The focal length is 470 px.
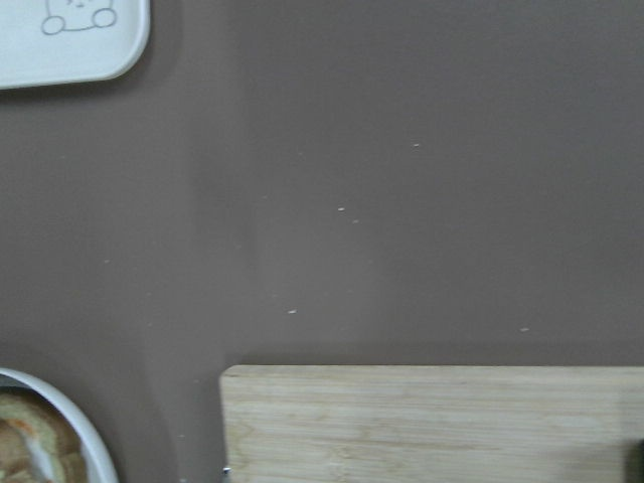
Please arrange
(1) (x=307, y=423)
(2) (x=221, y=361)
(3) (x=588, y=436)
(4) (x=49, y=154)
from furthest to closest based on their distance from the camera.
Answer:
(4) (x=49, y=154) > (2) (x=221, y=361) > (1) (x=307, y=423) > (3) (x=588, y=436)

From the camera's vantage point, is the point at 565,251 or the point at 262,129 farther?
the point at 262,129

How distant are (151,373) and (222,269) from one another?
0.307 ft

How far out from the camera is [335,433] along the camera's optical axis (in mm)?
271

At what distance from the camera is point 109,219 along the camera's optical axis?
323 millimetres

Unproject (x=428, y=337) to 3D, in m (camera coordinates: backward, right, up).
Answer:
(-0.267, 0.060, -0.056)

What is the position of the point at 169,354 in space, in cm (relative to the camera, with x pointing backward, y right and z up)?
(-31.7, -10.5, -7.8)

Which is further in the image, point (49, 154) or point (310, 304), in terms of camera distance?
point (49, 154)

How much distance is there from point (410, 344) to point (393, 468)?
2.73 inches

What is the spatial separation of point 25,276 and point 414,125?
0.300 m

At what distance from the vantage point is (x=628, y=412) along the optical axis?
22.8cm

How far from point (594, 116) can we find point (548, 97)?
24 mm

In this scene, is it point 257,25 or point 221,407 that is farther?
point 221,407

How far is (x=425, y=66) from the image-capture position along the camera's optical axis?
0.257 meters

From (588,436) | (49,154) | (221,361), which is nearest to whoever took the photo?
(588,436)

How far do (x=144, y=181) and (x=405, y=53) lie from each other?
0.186 m

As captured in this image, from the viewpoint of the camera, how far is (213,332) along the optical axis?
30.7 cm

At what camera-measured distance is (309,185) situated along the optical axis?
28.1 cm

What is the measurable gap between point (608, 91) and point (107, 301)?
1.090 ft

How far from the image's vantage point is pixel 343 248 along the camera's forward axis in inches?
10.95

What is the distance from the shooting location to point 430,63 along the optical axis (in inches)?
10.09

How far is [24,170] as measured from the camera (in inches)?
13.36

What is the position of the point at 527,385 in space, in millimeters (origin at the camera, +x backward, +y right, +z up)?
(-241, 106, -76)
